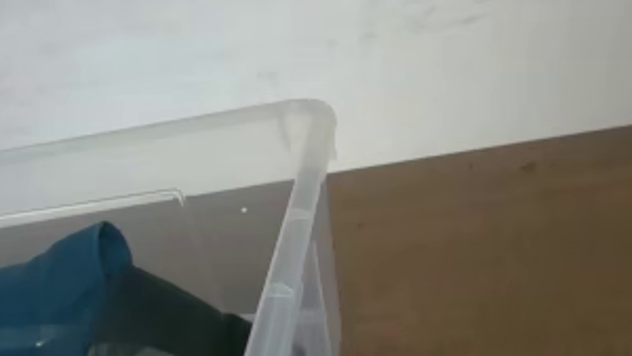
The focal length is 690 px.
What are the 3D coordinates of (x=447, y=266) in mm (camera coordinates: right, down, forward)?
(89, 61, 464)

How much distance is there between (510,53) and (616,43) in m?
0.085

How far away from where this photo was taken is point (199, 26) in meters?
0.598

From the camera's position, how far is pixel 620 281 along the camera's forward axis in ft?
1.361

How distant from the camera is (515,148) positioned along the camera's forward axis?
61.5 cm

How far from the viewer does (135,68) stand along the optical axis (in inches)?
24.14

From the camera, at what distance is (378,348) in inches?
15.64

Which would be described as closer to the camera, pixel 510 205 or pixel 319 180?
pixel 319 180

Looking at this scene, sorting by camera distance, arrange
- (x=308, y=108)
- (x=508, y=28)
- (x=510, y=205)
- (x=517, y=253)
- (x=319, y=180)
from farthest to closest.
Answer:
(x=508, y=28) > (x=510, y=205) > (x=517, y=253) > (x=308, y=108) > (x=319, y=180)

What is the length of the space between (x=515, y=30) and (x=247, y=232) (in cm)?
31.2

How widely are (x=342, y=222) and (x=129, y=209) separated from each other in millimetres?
192

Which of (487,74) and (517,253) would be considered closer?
(517,253)

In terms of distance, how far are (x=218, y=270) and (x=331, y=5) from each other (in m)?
0.268

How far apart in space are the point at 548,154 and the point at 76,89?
42.0cm

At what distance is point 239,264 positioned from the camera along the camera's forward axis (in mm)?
422

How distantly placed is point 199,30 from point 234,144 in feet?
0.783

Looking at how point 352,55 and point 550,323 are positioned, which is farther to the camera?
point 352,55

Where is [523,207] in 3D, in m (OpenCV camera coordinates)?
(0.154, 0.023, 0.518)

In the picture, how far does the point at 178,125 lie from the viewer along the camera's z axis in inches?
15.57

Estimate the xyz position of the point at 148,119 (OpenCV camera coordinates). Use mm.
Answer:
(-155, -53, 632)

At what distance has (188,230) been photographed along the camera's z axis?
0.417m

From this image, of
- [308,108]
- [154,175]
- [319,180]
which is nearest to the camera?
[319,180]

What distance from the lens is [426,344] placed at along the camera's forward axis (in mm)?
392
